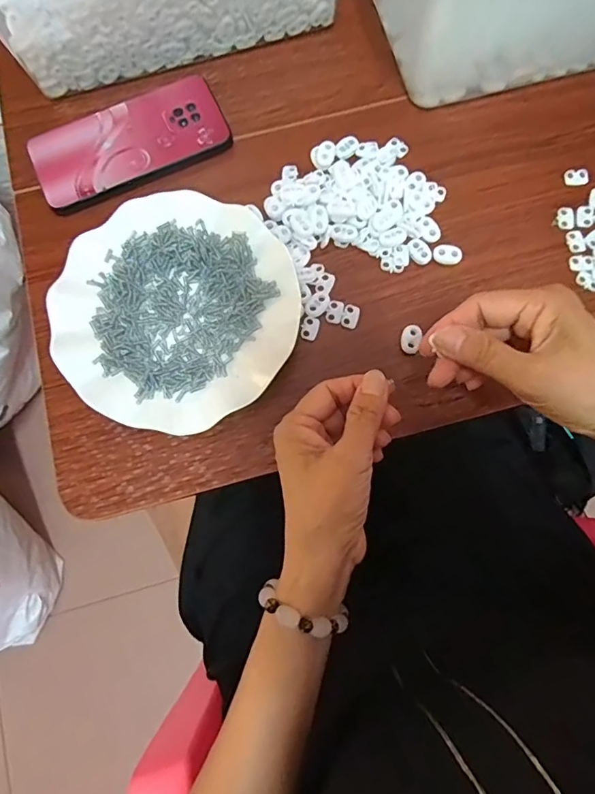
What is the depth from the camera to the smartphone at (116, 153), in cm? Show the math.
Edge pixels: (38, 180), (219, 106)
True span parallel to the image plane ≈ 16.8 cm
Apparent span = sqrt((219 - 38)^2 + (180 - 106)^2) = 196 px
Focal length ≈ 490 px
Depth = focal length * true span / apparent span = 490 * 16.8 / 196 = 42.0 cm
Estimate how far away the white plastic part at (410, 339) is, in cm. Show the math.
Edge pixels: (411, 324), (411, 355)
True span parallel to the image plane ≈ 2.4 cm
Apparent span = 355 - 324 = 31 px
Depth = focal length * true span / apparent span = 490 * 2.4 / 31 = 37.9 cm
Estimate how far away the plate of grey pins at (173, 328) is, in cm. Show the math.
Edge pixels: (47, 313), (302, 313)
True span parallel to the image plane ≈ 19.6 cm
Apparent span = 302 - 47 = 255 px
Depth = focal length * true span / apparent span = 490 * 19.6 / 255 = 37.7 cm
